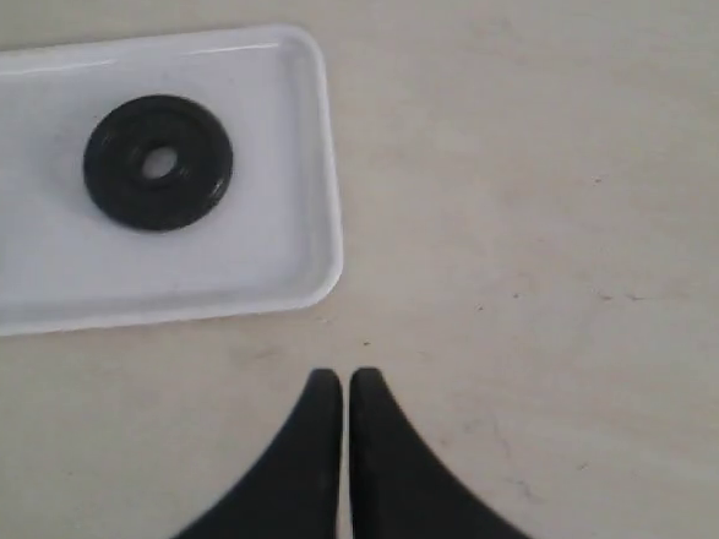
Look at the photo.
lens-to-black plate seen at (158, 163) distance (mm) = 381
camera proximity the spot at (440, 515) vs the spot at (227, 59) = spot at (440, 515)
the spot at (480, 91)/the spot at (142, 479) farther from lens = spot at (480, 91)
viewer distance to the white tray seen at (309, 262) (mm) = 361
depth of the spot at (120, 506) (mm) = 333
